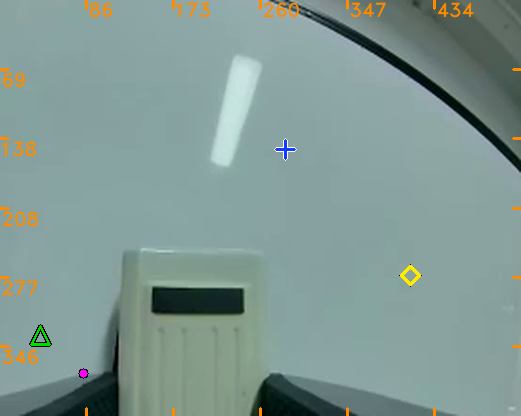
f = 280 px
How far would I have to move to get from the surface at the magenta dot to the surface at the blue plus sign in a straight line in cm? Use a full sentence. The actual distance between the surface at the magenta dot and the surface at the blue plus sign is close to 15.8 cm.
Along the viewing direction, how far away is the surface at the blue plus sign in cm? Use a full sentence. Measured from the camera, the surface at the blue plus sign is 17.2 cm away.
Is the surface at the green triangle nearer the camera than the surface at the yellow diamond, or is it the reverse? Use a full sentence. Between the surface at the green triangle and the surface at the yellow diamond, the one closer to the camera is the surface at the green triangle.
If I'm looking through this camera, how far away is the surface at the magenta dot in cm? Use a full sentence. Relative to the camera, the surface at the magenta dot sits at a depth of 9.3 cm.
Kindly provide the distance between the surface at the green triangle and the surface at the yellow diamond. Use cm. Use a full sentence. In the real scene, the surface at the green triangle and the surface at the yellow diamond are separated by 20.5 cm, point to point.
